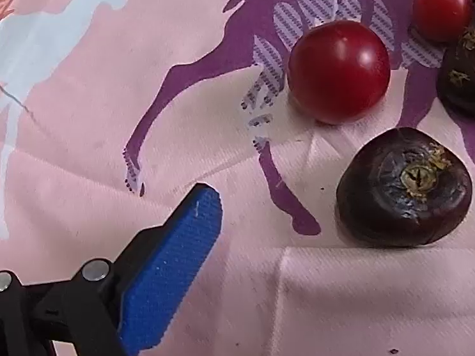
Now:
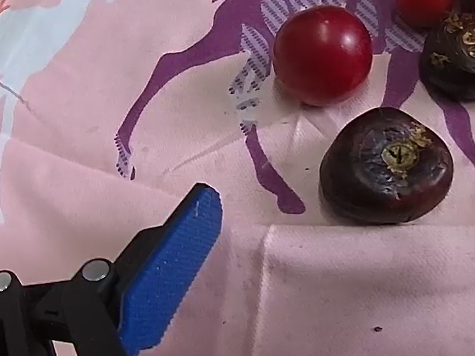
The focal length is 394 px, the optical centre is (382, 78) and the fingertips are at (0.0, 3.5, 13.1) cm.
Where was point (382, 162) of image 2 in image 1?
[401, 185]
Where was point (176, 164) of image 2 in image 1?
[186, 182]
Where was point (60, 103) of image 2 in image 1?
[64, 115]
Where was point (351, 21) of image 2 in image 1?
[369, 37]
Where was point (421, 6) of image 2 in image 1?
[440, 20]
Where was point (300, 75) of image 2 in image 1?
[315, 92]
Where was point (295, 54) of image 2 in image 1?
[310, 70]
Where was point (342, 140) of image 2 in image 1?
[360, 163]
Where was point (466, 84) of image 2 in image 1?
out of view
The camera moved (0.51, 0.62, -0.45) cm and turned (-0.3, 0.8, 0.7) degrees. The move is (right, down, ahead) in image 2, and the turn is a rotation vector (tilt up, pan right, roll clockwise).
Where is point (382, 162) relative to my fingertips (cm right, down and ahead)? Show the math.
In image 1: (401, 185)
Lens distortion: small
Corrected for the turn = (401, 185) rotated by (0.3, -0.8, -0.7) degrees = (397, 183)
Disparity in y = 183 − 162 = 21 px
Pixels from centre = 183 − 78 = 105 px
Depth = (focal length × move down − pixels from centre × move ahead) ÷ disparity = (394 × 0.62 − 105 × (-0.45)) ÷ 21 = (244.28 − (-47.25)) ÷ 21 = 291.53 ÷ 21 = 13.9 cm
Right of the camera = (x − centre x) × depth ÷ focal length = (382 − 382) × 13.9 ÷ 394 = 0.0 cm
Down from the camera = (y − centre y) × depth ÷ focal length = (162 − 78) × 13.9 ÷ 394 = 3.0 cm
From the fingertips = (right, down, depth) − fingertips = (0.0, 3.0, 13.9) − (0.0, 3.5, 13.1) = (0.0, -0.5, 0.8) cm
Would closing now pinch that exact spot? maybe
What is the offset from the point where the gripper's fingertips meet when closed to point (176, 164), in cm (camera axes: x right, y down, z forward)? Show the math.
In image 1: (186, 182)
Lens distortion: significant, but it mostly cancels in the depth
Corrected for the turn = (186, 182) rotated by (0.3, -0.8, -0.7) degrees = (181, 183)
Disparity in y = 183 − 164 = 19 px
Pixels from centre = 183 − 78 = 105 px
Depth = (focal length × move down − pixels from centre × move ahead) ÷ disparity = (394 × 0.62 − 105 × (-0.45)) ÷ 19 = (244.28 − (-47.25)) ÷ 19 = 291.53 ÷ 19 = 15.3 cm
Right of the camera ≈ -9.0 cm
Down from the camera ≈ 3.8 cm
From the fingertips = (right, down, depth) − fingertips = (-9.0, 3.8, 15.3) − (0.0, 3.5, 13.1) = (-9.0, 0.3, 2.2) cm
Would closing now pinch that exact spot? no
